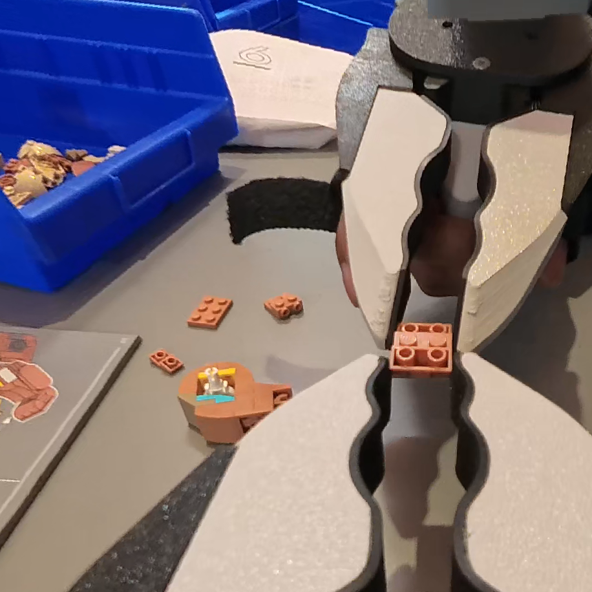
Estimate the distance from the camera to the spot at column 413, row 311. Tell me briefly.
About 29.8 centimetres.
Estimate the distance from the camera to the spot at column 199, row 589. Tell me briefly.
About 6.7 centimetres.
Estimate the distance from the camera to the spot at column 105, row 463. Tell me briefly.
About 23.5 centimetres.
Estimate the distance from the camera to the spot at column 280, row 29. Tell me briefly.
About 73.8 centimetres.
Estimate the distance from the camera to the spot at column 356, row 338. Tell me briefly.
About 28.4 centimetres.
